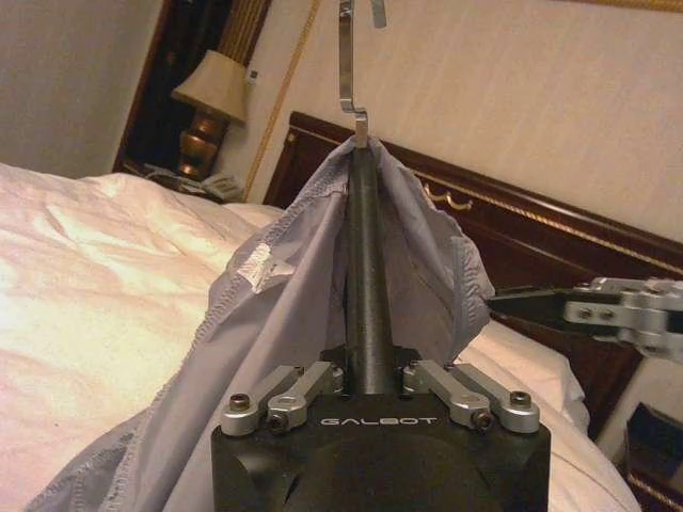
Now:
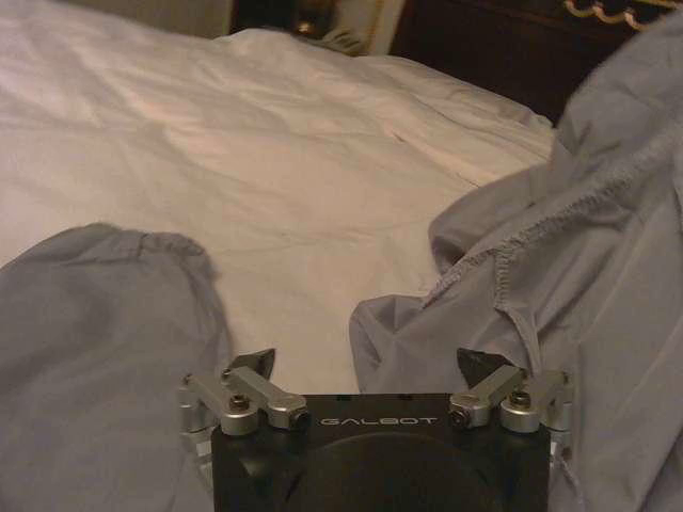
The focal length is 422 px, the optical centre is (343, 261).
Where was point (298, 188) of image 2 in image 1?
[100, 363]
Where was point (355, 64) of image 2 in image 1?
[222, 212]
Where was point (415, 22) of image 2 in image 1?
[288, 178]
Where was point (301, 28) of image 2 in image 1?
[185, 170]
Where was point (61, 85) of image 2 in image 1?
out of view
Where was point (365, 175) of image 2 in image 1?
[184, 343]
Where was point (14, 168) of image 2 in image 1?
out of view
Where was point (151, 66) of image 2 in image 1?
out of view
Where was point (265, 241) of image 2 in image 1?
[27, 438]
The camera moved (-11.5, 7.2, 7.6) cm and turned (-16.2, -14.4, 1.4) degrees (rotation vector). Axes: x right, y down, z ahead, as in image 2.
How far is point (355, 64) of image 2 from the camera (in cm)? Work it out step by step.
In image 1: (222, 212)
Lens distortion: small
Without the rotation = (222, 212) rotated by (16.2, 14.4, -1.4) degrees = (324, 89)
Disparity in x = 324 - 355 = -31 px
Pixels from centre = 324 - 343 = -19 px
Depth = (focal length · move right - pixels from centre · move ahead) / disparity = (422 · (-11.5) - (-19) · 7.6) / (-31) = (-4853 - (-144.4)) / (-31) = -4708.6 / (-31) = 151.9 cm
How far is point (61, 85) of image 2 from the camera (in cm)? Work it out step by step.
In image 1: out of view, so can't triangulate
Depth by eye ≈ 60.8 cm
